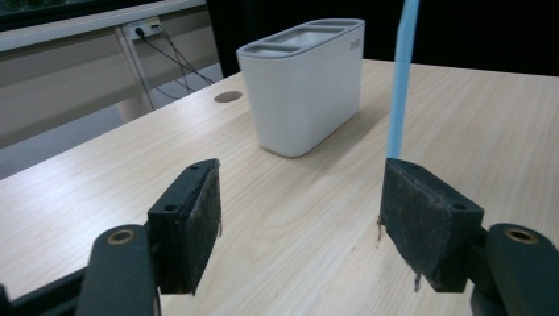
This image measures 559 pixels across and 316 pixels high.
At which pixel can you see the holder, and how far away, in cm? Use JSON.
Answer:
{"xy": [303, 84], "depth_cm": 27.0}

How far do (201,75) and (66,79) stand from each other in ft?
2.326

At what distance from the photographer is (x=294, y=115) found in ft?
0.935

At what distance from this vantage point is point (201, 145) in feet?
1.193

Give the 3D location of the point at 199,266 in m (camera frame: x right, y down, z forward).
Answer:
(-0.022, 0.030, 0.079)

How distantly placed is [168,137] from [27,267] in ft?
0.676

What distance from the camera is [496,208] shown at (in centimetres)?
22.5

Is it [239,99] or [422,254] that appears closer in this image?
[422,254]

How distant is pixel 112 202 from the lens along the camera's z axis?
29.0 centimetres

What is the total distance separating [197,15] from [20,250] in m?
1.610

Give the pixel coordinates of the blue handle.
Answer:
(401, 79)

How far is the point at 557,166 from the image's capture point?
255 millimetres

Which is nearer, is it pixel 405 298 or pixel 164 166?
pixel 405 298

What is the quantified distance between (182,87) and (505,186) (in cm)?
189.0

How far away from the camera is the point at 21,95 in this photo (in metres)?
1.142

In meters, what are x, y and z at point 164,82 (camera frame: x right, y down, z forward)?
(-0.636, -0.419, 1.571)

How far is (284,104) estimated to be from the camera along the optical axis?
278 millimetres

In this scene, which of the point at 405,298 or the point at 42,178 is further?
the point at 42,178

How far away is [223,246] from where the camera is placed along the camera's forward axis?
0.227 meters
